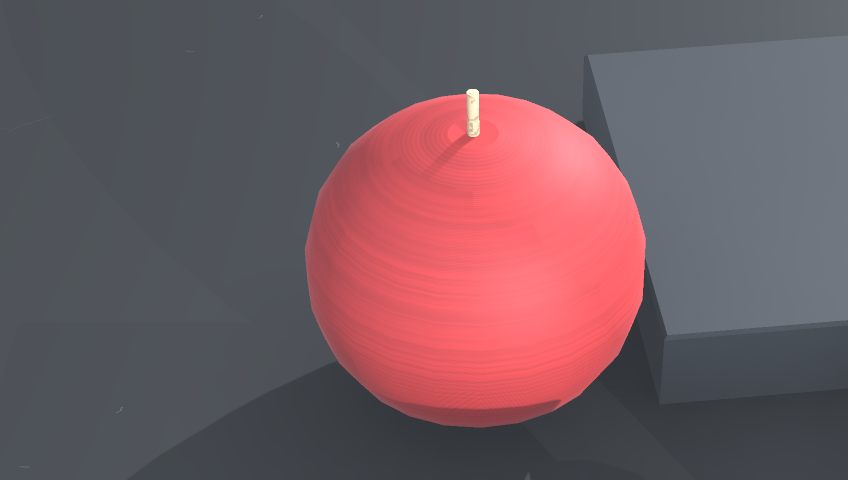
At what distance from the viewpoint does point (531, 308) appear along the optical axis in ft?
1.243

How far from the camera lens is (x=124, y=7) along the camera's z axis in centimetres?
56.0

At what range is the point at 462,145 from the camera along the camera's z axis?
1.274 feet

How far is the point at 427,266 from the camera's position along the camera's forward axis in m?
0.378

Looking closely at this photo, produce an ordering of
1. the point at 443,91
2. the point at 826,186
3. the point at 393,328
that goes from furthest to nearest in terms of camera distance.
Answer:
the point at 443,91
the point at 826,186
the point at 393,328

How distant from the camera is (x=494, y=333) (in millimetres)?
379

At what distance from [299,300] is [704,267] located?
3.81 inches

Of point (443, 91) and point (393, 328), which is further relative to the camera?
point (443, 91)

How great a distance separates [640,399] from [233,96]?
0.158m

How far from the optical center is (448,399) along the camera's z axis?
391 millimetres

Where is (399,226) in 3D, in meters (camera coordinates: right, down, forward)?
(-0.005, -0.003, 0.381)

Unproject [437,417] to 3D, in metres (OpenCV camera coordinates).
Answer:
(0.003, 0.037, 0.399)

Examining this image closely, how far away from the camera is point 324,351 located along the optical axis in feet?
1.448

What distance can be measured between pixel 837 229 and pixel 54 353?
0.599ft

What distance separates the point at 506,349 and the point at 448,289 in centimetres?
1.7

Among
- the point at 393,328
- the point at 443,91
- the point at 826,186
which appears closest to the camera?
the point at 393,328

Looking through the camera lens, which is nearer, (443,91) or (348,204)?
(348,204)

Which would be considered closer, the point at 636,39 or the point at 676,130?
the point at 676,130

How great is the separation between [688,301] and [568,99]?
4.39 inches

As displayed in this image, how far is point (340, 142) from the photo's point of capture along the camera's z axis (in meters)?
0.505

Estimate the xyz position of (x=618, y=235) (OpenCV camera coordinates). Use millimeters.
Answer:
(40, -1, 391)

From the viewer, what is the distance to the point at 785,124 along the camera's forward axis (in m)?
0.470
